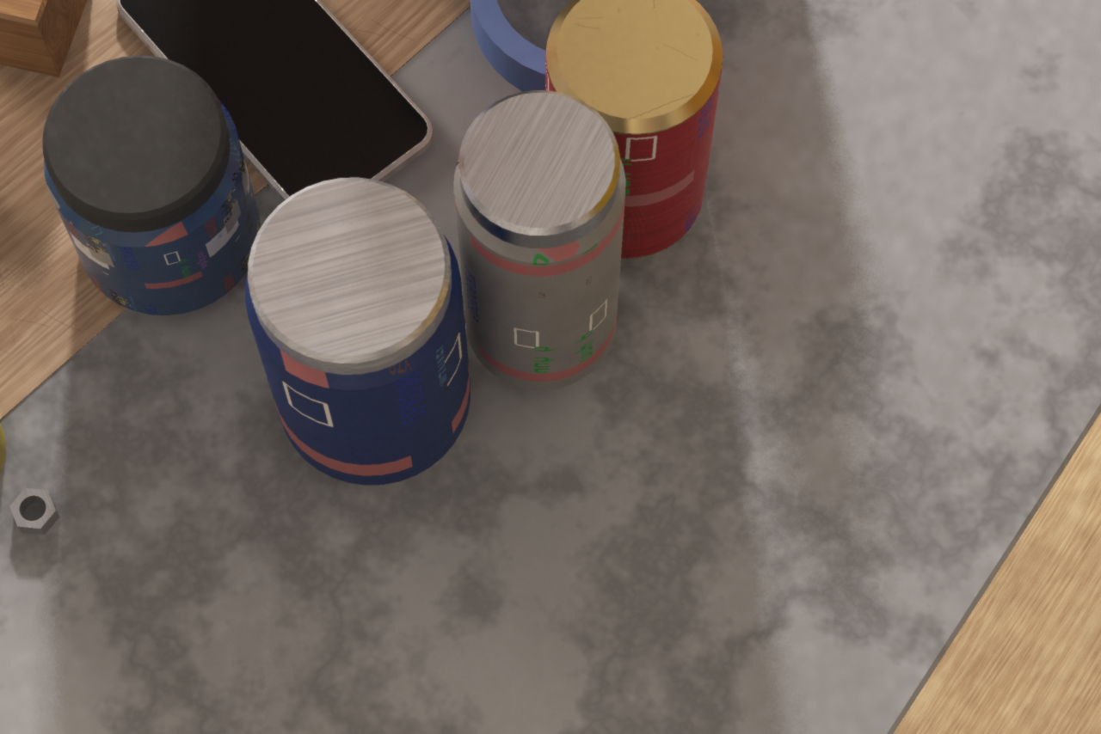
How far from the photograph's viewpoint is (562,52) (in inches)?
34.27

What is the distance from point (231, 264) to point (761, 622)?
0.255 metres

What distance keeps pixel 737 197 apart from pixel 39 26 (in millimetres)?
297

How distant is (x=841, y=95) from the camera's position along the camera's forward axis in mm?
1001

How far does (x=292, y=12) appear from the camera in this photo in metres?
1.006

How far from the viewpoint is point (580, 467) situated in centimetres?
94.1

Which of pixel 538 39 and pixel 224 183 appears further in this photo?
pixel 538 39

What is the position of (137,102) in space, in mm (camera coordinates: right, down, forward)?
(-157, -101, 894)

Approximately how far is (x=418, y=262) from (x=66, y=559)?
0.685 ft

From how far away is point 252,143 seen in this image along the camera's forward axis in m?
0.983

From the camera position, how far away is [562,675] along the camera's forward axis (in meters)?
0.910

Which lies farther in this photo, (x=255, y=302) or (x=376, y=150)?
(x=376, y=150)

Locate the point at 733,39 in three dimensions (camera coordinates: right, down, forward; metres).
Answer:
(0.079, -0.141, 1.011)

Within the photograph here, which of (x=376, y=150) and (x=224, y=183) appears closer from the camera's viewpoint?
(x=224, y=183)

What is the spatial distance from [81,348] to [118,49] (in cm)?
13.8

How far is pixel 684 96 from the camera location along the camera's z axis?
0.864 metres

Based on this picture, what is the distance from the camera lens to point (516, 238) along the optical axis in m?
0.816
